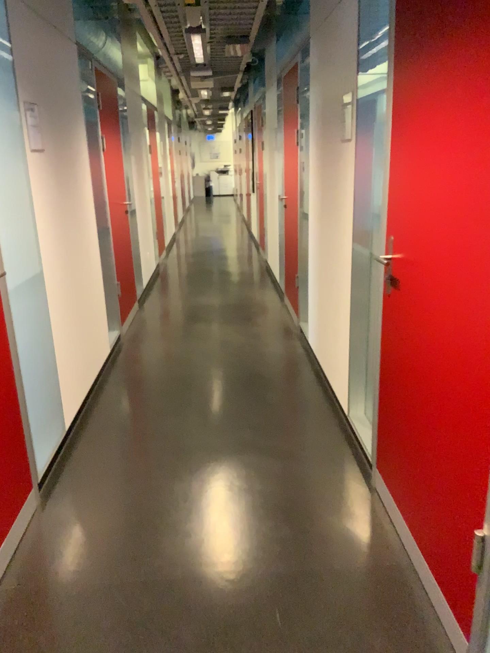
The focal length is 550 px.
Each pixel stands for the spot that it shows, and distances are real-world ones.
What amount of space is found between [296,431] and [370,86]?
1.74 m

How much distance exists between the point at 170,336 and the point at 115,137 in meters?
1.70

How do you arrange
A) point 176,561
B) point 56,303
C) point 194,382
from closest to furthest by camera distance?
point 176,561 < point 56,303 < point 194,382

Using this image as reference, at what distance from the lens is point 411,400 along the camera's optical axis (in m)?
1.92

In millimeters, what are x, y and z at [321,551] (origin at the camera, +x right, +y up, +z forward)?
(292, -872, 2057)

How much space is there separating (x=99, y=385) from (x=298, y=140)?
2305mm

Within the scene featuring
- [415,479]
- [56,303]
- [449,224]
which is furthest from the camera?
[56,303]

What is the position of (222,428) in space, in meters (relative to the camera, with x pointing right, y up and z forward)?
(-0.12, -0.60, 3.02)

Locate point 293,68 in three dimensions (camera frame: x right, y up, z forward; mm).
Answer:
(363, 1838, 4008)

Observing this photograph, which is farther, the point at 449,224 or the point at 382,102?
the point at 382,102

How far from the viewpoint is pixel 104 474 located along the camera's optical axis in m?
2.59

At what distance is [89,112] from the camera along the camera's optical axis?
154 inches

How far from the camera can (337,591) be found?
1.87 m

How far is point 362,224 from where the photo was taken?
2.58 meters

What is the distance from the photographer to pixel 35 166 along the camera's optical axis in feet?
8.61

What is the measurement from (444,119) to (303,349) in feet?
9.39

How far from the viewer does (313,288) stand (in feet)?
10.9

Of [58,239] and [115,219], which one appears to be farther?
[115,219]

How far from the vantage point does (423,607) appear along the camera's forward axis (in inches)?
69.7

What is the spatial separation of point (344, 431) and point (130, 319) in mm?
2647

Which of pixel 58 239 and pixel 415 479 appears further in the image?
pixel 58 239

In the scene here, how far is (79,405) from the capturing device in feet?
10.5

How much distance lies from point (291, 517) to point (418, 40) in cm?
180
